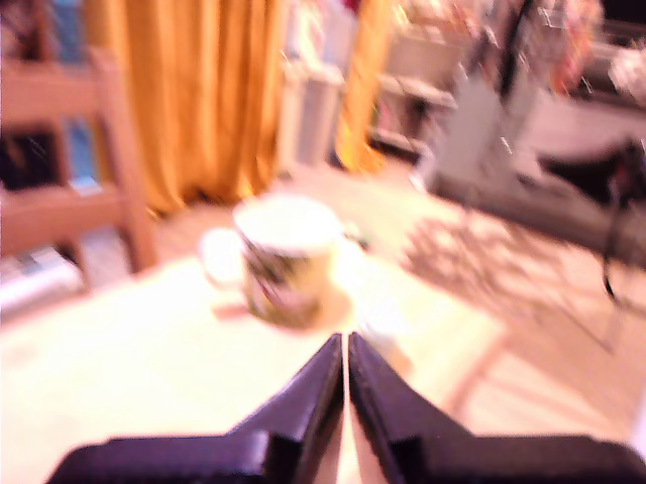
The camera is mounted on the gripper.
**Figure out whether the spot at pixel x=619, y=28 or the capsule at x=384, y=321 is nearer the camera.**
the capsule at x=384, y=321

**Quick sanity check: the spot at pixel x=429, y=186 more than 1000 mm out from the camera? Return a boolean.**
true

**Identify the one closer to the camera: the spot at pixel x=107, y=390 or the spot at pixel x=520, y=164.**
the spot at pixel x=107, y=390

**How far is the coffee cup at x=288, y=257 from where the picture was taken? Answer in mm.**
approx. 330 mm

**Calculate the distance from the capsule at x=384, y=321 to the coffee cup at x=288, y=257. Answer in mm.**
approx. 83 mm

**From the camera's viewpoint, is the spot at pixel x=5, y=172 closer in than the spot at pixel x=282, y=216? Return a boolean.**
false

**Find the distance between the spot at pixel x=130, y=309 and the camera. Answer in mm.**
approx. 366 mm

